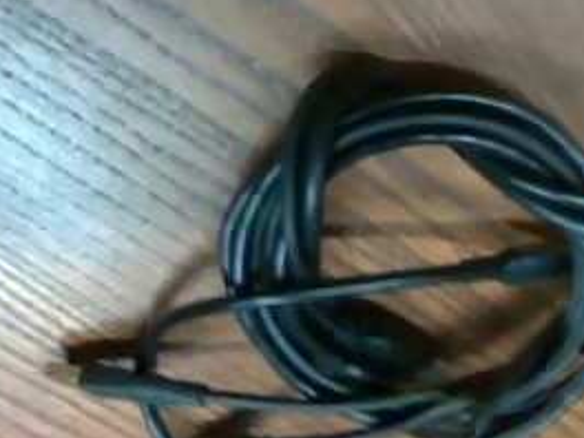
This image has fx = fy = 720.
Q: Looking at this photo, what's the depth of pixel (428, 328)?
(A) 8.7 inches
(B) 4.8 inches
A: A
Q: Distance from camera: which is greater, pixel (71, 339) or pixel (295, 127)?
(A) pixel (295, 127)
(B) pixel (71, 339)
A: B
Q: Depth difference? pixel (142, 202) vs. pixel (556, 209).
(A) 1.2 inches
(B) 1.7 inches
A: A
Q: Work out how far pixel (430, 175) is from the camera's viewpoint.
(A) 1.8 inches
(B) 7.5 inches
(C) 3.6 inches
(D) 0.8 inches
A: B
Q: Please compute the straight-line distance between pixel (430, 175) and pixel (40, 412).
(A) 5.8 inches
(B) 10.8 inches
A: A
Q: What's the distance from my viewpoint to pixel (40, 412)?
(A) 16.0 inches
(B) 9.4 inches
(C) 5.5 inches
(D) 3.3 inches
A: B
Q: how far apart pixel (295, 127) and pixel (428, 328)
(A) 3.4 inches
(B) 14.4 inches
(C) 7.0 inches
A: A
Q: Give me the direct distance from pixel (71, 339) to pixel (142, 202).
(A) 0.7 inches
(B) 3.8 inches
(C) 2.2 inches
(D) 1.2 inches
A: C
